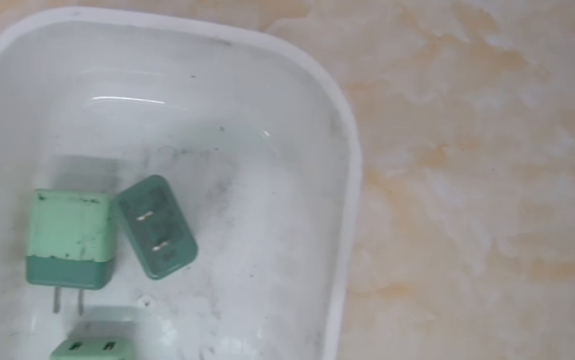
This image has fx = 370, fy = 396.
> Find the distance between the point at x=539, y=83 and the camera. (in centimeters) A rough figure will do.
26 cm.
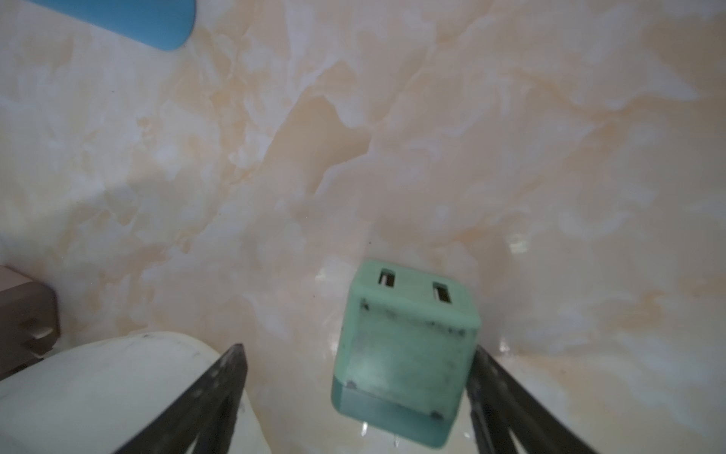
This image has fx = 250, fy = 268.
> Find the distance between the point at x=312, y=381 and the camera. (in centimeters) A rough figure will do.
12 cm.
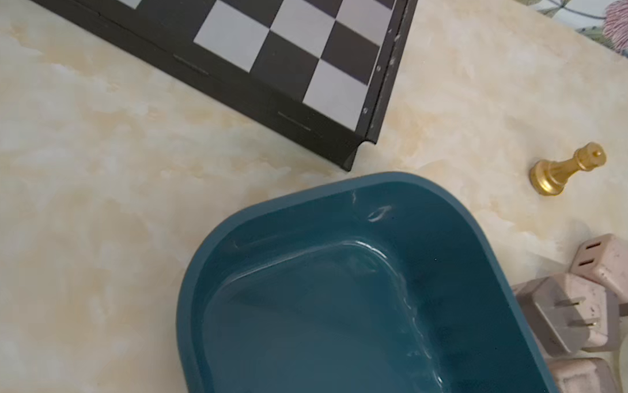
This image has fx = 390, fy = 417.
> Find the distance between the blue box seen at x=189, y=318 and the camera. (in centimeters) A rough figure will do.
15 cm.
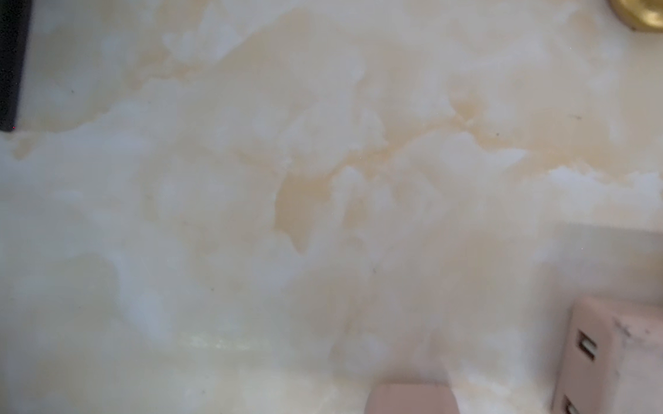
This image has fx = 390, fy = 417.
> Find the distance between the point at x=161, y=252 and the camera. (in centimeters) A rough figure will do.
12 cm.
